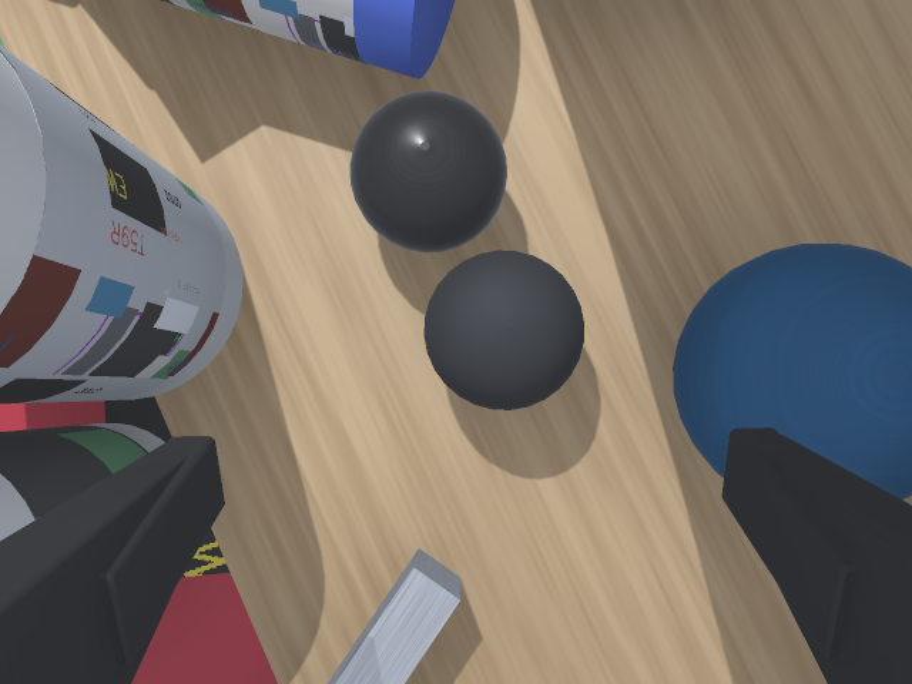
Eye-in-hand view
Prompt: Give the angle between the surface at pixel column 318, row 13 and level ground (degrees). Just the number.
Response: 71

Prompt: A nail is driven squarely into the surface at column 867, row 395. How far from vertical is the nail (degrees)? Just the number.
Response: 10

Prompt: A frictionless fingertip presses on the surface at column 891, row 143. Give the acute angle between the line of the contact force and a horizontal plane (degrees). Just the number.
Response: 90

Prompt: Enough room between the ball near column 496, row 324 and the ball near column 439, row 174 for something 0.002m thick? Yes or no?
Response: yes

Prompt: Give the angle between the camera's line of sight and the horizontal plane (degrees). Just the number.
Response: 86

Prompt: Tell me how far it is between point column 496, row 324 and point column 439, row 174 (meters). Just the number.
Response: 0.039

